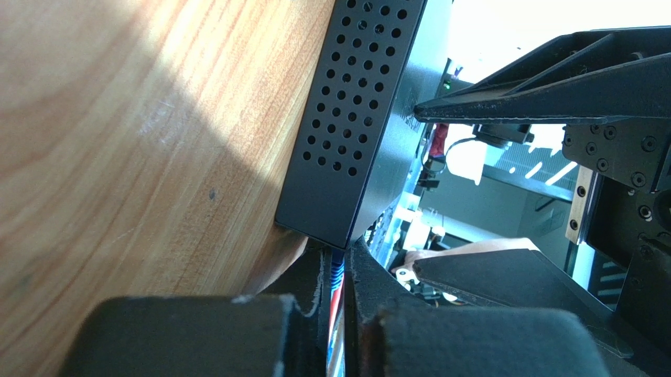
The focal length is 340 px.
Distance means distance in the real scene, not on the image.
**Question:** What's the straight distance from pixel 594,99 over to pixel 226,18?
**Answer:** 11.6cm

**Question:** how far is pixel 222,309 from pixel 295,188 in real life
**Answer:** 7.4cm

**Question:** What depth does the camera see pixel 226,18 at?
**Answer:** 5.8cm

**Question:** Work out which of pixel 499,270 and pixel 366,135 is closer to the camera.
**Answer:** Pixel 366,135

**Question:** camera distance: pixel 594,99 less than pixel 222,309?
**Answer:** Nope

